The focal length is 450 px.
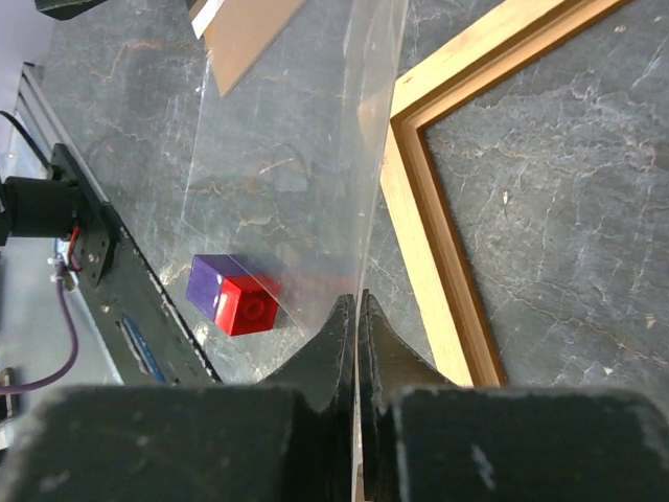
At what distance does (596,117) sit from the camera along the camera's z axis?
0.167 meters

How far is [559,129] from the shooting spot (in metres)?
0.176

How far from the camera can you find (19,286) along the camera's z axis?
0.694 meters

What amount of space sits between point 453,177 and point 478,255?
3.9cm

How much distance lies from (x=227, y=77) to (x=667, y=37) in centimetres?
26.7

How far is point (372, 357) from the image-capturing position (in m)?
0.090

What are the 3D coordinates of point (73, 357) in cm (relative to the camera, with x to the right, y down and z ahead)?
(-29.2, 11.9, 52.3)

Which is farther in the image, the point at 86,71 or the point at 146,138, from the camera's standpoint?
the point at 86,71

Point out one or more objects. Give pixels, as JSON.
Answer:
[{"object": "clear sheet", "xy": [298, 157]}]

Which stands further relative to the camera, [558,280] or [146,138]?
[146,138]

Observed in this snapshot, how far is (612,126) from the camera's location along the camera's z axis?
0.163 metres

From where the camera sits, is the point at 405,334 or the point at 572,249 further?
the point at 405,334

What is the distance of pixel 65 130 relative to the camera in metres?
0.561

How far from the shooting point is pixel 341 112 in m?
0.256

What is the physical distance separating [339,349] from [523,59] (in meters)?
0.151

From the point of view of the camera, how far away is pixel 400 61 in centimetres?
22.9

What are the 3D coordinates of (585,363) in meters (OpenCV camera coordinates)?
(0.098, 0.044, 0.170)

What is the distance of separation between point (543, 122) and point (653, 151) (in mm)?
42
